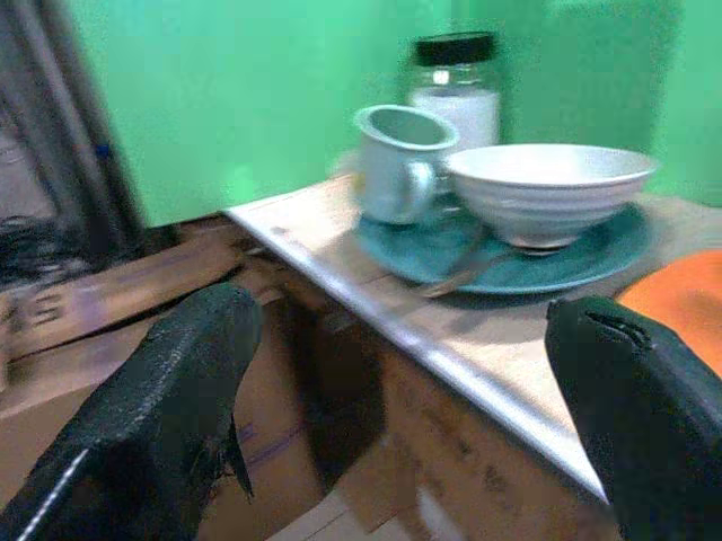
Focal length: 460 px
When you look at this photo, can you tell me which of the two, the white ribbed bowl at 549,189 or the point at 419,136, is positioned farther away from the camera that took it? point at 419,136
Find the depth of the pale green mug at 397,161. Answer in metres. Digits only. 0.322
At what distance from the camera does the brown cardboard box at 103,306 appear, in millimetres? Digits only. 589
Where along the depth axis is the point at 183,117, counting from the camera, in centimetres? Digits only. 43.3
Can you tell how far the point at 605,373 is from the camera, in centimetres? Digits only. 7.7
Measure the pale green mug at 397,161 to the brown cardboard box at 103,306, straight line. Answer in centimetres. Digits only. 46.4
